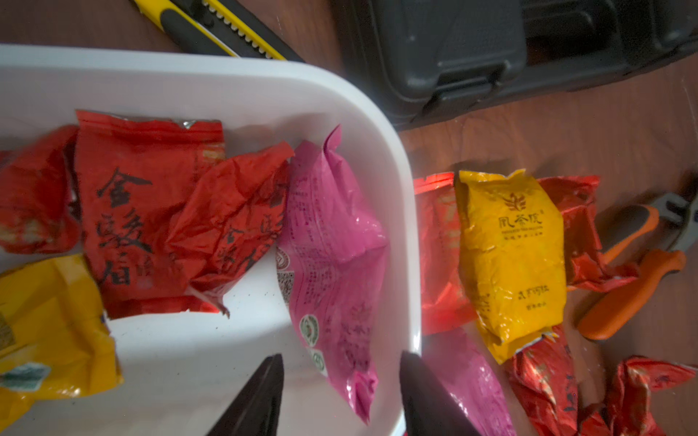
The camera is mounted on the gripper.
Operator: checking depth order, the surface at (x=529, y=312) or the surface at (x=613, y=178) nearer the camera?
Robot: surface at (x=529, y=312)
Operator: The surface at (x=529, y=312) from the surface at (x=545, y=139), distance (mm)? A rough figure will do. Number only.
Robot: 128
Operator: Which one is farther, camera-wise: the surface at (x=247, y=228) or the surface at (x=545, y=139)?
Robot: surface at (x=545, y=139)
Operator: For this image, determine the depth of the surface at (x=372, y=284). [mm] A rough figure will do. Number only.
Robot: 107
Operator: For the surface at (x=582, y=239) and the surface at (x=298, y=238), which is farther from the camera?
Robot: surface at (x=582, y=239)
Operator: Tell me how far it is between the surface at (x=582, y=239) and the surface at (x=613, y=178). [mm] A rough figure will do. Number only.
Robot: 96
